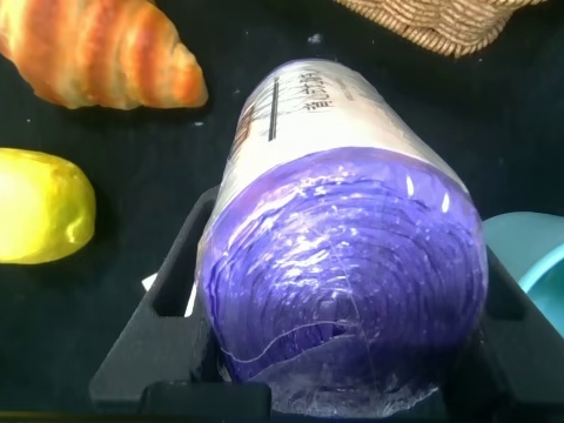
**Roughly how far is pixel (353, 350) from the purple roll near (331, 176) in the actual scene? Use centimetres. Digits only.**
3.7

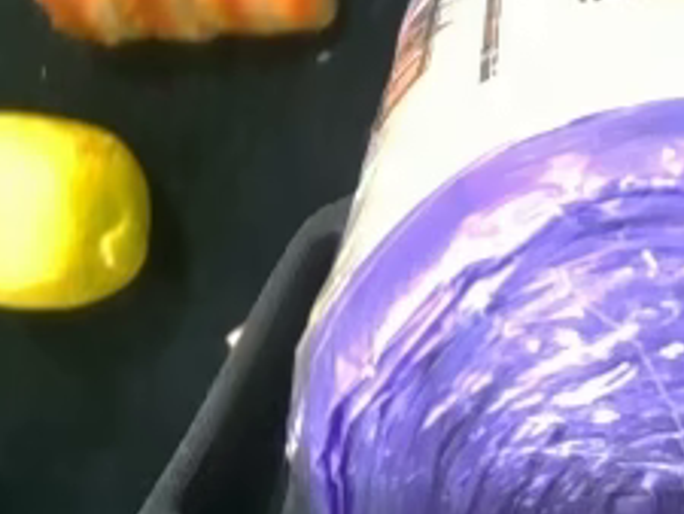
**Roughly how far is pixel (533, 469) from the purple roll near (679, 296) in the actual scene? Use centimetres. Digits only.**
1.8

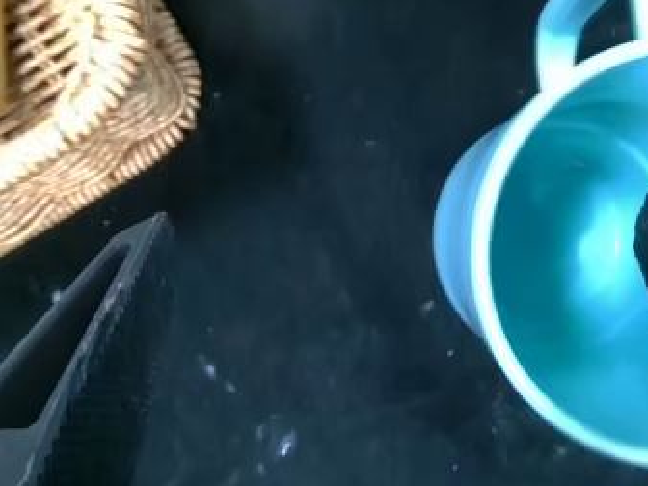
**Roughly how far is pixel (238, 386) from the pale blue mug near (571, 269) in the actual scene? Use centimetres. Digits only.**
11.8

